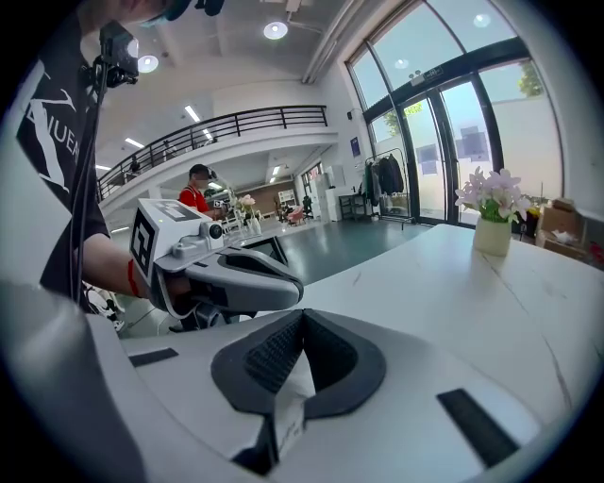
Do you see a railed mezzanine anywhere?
Yes.

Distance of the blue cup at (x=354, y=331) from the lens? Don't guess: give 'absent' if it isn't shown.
absent

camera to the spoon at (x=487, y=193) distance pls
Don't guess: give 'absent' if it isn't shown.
absent

